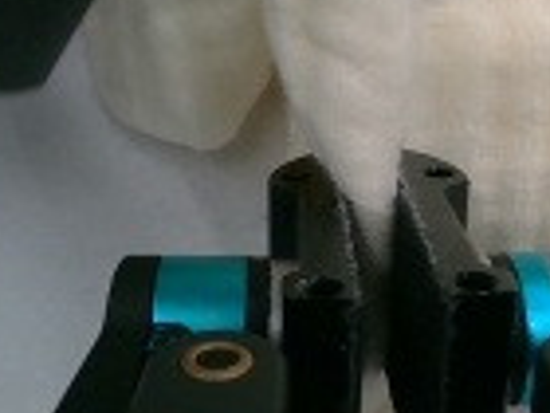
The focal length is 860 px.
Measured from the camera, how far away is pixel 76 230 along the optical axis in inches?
5.42

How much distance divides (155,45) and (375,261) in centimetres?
5.1

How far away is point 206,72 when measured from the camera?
0.12m

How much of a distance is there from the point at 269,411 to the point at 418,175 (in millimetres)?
43

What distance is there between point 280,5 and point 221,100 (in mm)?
40

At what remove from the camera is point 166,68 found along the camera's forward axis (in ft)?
0.41

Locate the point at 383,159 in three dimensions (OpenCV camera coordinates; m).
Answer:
(0.012, -0.005, 0.092)

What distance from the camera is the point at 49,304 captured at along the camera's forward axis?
13.1cm

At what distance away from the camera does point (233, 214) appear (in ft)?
0.44

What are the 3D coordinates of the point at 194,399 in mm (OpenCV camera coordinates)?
(-6, 14, 62)

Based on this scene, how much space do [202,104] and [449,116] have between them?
0.04 meters

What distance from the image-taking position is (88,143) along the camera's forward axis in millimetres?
146

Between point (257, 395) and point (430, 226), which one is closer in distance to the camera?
point (257, 395)

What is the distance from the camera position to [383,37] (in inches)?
3.53

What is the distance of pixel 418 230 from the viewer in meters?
0.09

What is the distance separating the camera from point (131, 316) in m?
0.07

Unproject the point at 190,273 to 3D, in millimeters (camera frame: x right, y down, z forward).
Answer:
(-8, 6, 76)

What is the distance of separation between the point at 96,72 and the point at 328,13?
0.07 meters
